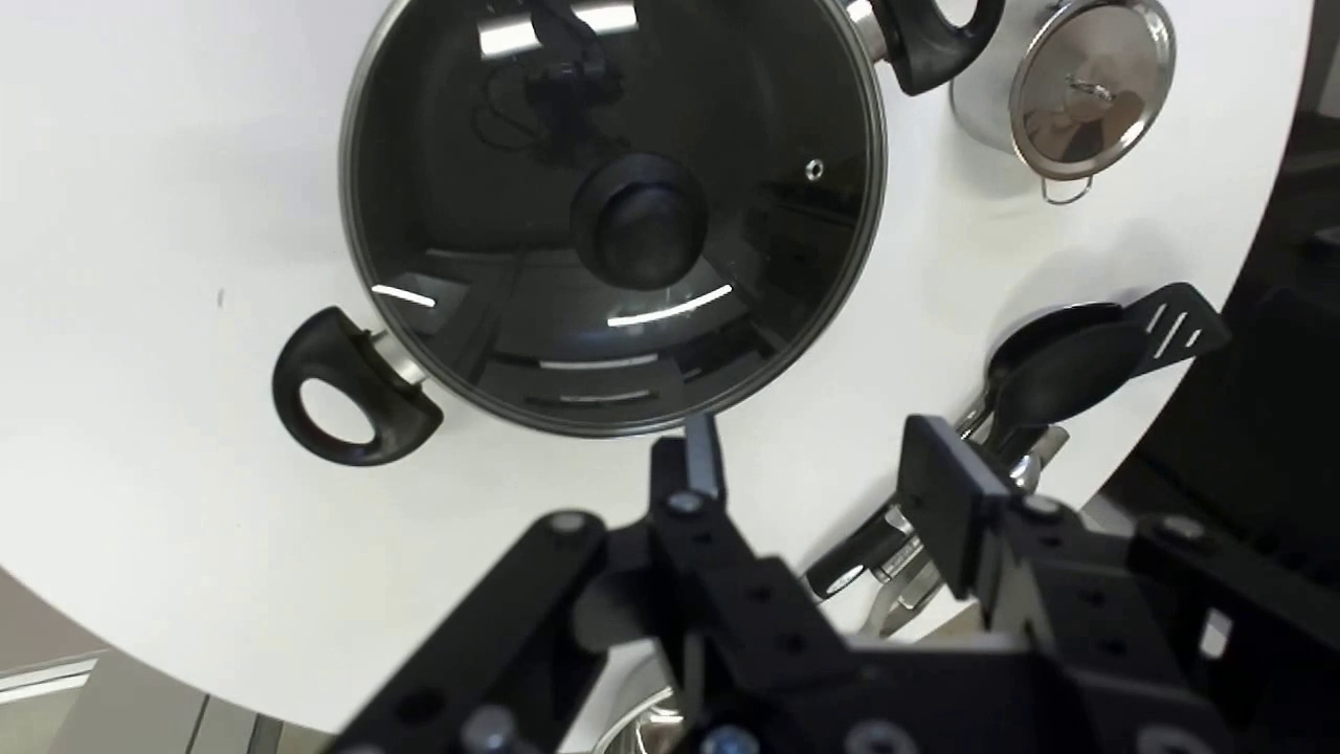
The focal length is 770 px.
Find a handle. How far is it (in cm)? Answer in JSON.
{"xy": [328, 354], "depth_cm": 36.0}
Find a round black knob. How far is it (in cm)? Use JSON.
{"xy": [640, 205], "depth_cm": 29.1}
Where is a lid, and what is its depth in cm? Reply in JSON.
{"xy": [1095, 69], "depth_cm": 41.5}
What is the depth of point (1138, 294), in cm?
56.8
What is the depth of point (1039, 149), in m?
0.43
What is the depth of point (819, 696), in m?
0.08
